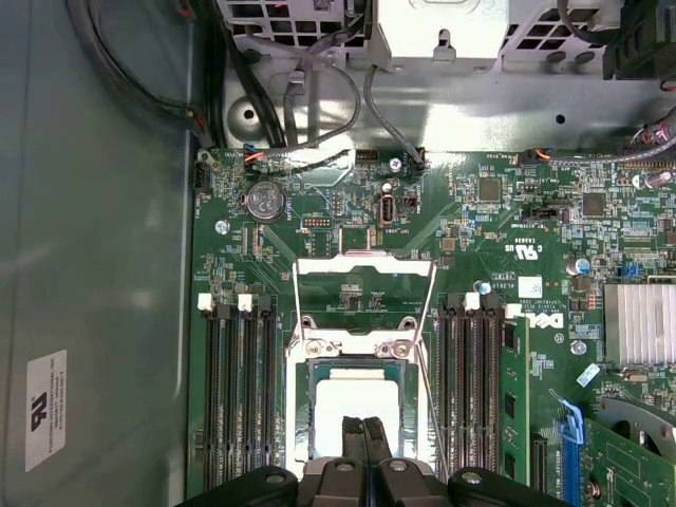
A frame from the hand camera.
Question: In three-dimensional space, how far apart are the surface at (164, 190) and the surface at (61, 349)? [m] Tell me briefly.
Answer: roughly 0.095 meters

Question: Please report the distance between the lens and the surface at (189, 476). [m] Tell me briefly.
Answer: I'd estimate 0.221 meters.

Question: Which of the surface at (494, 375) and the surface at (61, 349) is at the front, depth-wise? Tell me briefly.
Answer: The surface at (61, 349), I think.

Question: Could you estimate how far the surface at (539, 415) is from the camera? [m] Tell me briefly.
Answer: Depth: 0.223 meters.

